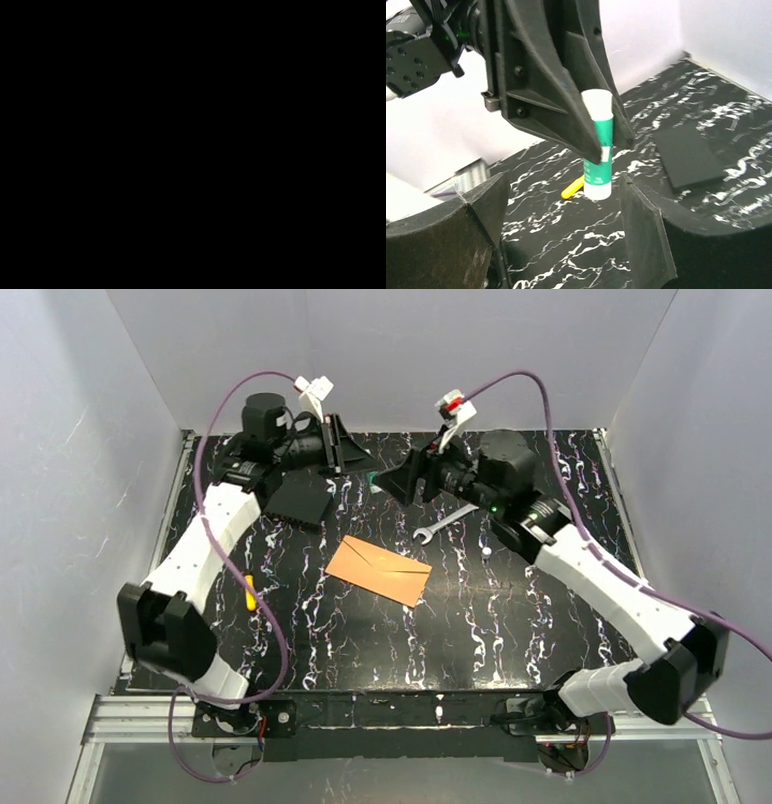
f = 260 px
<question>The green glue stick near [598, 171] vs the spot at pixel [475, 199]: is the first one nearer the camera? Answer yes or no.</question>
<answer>no</answer>
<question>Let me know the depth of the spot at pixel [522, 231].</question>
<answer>596 millimeters</answer>
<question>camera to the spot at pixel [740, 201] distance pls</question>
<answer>487 millimeters</answer>
